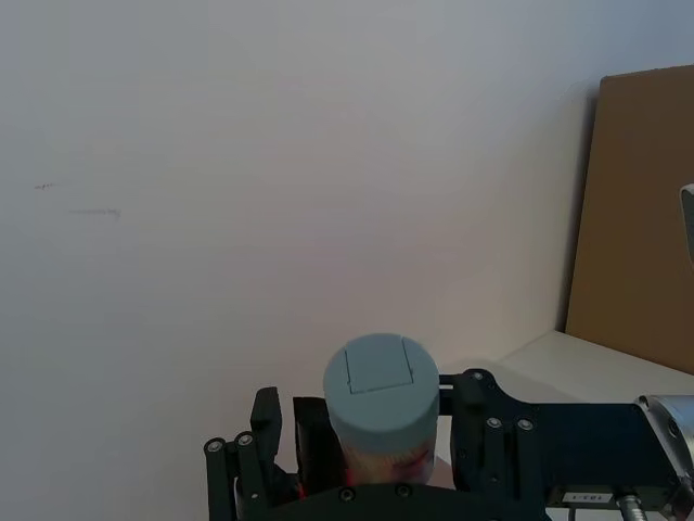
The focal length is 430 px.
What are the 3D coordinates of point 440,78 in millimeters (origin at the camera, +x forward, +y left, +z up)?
(554, -119, 229)

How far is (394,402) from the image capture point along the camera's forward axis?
168 mm

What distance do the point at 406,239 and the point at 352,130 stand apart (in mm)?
169

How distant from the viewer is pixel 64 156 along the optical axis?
32.4cm

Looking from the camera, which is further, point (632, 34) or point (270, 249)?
point (632, 34)

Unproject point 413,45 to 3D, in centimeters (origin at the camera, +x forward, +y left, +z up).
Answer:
(51.4, -7.8, 25.3)

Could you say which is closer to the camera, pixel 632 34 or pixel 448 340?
pixel 448 340

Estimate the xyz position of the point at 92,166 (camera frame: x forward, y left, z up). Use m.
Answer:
(0.337, 0.204, 0.070)

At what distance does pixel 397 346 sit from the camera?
0.185 metres

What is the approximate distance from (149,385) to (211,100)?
0.270m

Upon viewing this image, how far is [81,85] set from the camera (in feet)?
1.057

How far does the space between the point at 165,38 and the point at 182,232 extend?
0.538 ft

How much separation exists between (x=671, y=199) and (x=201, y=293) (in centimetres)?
77.0

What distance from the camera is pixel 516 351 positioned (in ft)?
2.731

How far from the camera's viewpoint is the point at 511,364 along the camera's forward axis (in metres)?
0.787

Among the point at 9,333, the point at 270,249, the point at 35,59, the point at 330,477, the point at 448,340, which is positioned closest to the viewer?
the point at 35,59

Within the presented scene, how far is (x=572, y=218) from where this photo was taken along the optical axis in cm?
87.2

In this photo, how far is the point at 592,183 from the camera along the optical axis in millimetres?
818

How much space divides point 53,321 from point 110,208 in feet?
0.330

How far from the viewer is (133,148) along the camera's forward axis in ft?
1.157

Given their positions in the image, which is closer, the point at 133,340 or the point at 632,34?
the point at 133,340

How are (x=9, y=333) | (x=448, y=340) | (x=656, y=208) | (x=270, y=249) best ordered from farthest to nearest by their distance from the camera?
(x=656, y=208), (x=448, y=340), (x=270, y=249), (x=9, y=333)

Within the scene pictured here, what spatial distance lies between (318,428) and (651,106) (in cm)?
76.4
